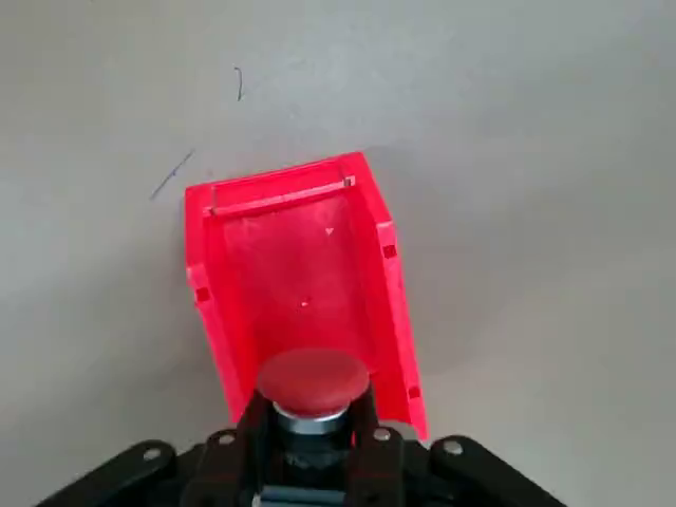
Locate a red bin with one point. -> 301,275
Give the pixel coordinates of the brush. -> This image doesn't seem to have a brush in it.
